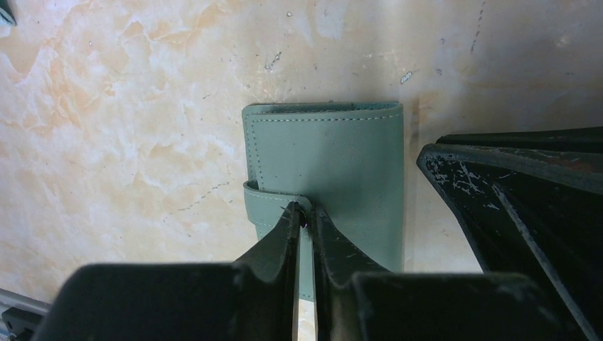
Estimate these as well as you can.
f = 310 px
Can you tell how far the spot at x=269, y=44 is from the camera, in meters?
Maybe 0.147 m.
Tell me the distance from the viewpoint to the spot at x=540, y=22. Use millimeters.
Looks like 111 mm.
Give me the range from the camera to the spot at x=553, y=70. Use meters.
That's 0.114 m.
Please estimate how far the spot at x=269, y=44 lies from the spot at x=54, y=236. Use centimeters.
About 26.8 cm apart.
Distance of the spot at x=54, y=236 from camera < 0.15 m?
No.
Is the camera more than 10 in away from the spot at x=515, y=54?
No.
